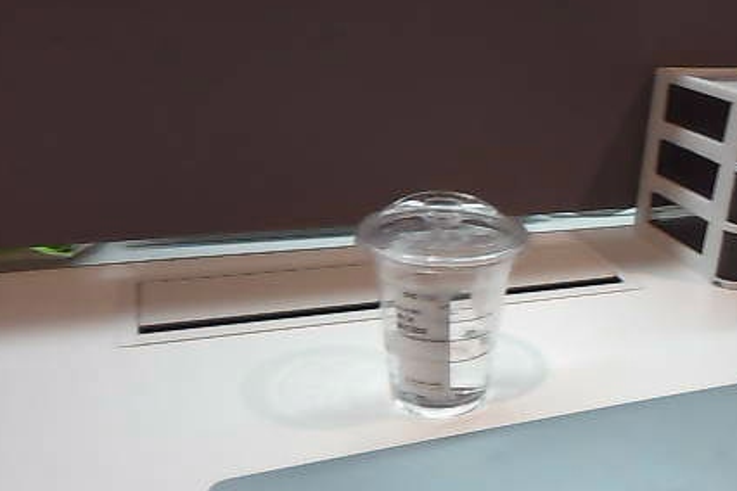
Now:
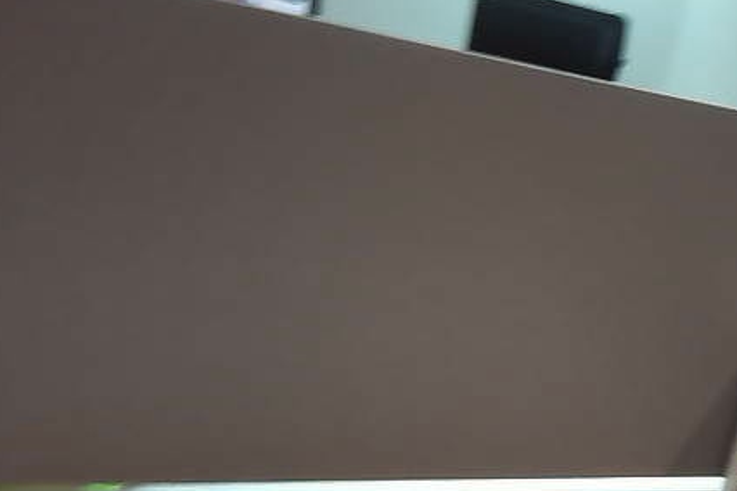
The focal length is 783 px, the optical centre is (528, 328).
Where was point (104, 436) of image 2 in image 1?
[48, 197]
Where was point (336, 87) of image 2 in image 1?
out of view
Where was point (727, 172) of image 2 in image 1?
out of view
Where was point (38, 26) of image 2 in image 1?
out of view
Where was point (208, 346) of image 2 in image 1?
[123, 101]
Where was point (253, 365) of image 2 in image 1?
[169, 118]
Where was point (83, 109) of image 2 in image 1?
out of view
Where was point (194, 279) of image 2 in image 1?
[95, 33]
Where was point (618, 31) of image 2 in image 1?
out of view
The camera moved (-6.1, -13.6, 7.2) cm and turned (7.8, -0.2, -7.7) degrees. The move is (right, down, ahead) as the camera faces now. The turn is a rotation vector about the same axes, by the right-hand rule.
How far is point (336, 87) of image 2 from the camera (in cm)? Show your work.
Match in image 1: out of view, so can't triangulate
Depth ≈ 48.9 cm
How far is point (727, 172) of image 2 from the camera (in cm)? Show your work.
Match in image 1: out of view, so can't triangulate
Depth ≈ 60.2 cm
